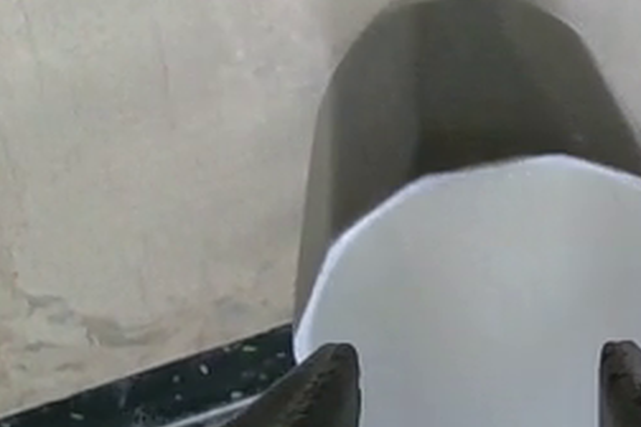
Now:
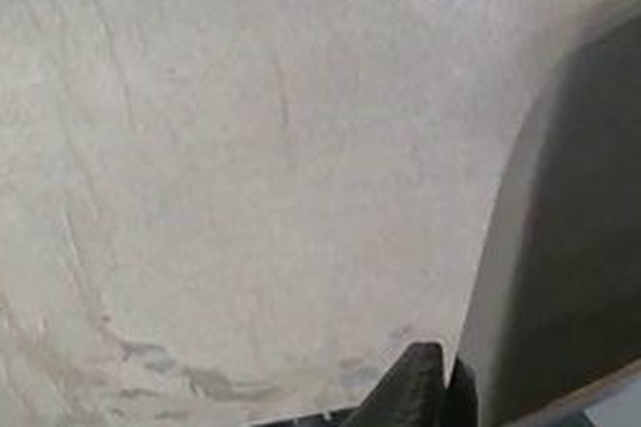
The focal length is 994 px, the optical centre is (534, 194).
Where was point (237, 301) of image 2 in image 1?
[128, 248]
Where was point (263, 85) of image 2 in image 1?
[148, 56]
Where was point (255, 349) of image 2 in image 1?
[143, 294]
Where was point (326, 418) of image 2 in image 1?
[205, 357]
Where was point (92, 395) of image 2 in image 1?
out of view
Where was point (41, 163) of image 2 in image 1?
out of view
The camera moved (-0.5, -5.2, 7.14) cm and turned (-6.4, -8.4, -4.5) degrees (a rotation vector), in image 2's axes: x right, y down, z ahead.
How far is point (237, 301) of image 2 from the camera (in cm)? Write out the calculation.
Match in image 1: (128, 248)
Lens distortion: small
Without the rotation = (128, 248) rotated by (6.4, 8.4, 4.5) degrees = (290, 112)
Parallax in y = 112 - 301 = -189 px
Pixels from centre = 112 - 194 = -82 px
Depth = (focal length * move down - pixels from centre * move ahead) / parallax = (994 * (-5.2) - (-82) * 7.14) / (-189) = (-5168.8 - (-585.48)) / (-189) = -4583.32 / (-189) = 24.3 cm
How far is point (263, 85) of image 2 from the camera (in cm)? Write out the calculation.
Match in image 1: (148, 56)
Lens distortion: small
Without the rotation = (148, 56) rotated by (6.4, 8.4, 4.5) degrees = (317, -75)
Parallax in y = -75 - 85 = -160 px
Pixels from centre = -75 - 194 = -269 px
Depth = (focal length * move down - pixels from centre * move ahead) / parallax = (994 * (-5.2) - (-269) * 7.14) / (-160) = (-5168.8 - (-1920.66)) / (-160) = -3248.14 / (-160) = 20.3 cm
